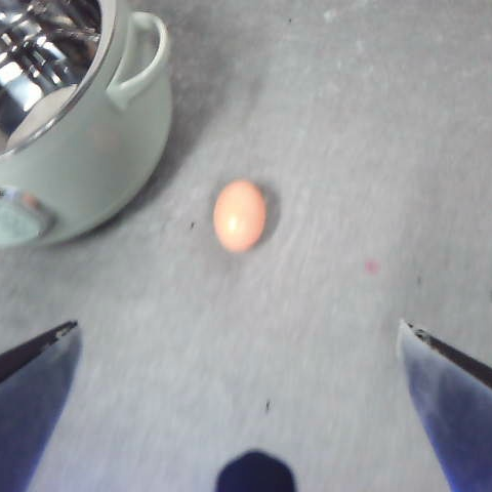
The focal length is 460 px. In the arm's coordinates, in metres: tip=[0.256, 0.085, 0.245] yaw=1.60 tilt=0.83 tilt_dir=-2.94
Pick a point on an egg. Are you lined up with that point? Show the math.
Egg: at (240, 215)
Spot straight below the gripper: (303, 411)
Gap right in the picture ≈ -0.040 m
Gap up in the picture ≈ 0.142 m
Picture right, in the arm's axes = (cos(yaw), sin(yaw)) = (cos(1.60), sin(1.60)) = (-0.029, 1.000)
Picture up, in the arm's axes = (-sin(yaw), cos(yaw)) = (-1.000, -0.029)
Move = gap right × picture right + gap up × picture up = -0.040 × (-0.029, 1.000) + 0.142 × (-1.000, -0.029) = (-0.141, -0.044) m
New position = tip + move = (0.256, 0.085) + (-0.141, -0.044) = (0.115, 0.041) m
Distance to move = √((-0.141)² + (-0.044)²) = 0.148 m
Lined up (within 0.02 m)? 0.148 ≥ 0.02, so no
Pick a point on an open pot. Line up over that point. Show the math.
Open pot: at (79, 154)
Spot straight below the gripper: (303, 411)
Gap right in the picture ≈ -0.145 m
Gap up in the picture ≈ 0.166 m
Picture right, in the arm's axes = (cos(yaw), sin(yaw)) = (cos(1.60), sin(1.60)) = (-0.029, 1.000)
Picture up, in the arm's axes = (-sin(yaw), cos(yaw)) = (-1.000, -0.029)
Move = gap right × picture right + gap up × picture up = -0.145 × (-0.029, 1.000) + 0.166 × (-1.000, -0.029) = (-0.162, -0.150) m
New position = tip + move = (0.256, 0.085) + (-0.162, -0.150) = (0.094, -0.065) m
Distance to move = √((-0.162)² + (-0.150)²) = 0.221 m
Lined up before moving (within 0.02 m)? 0.221 ≥ 0.02, so no
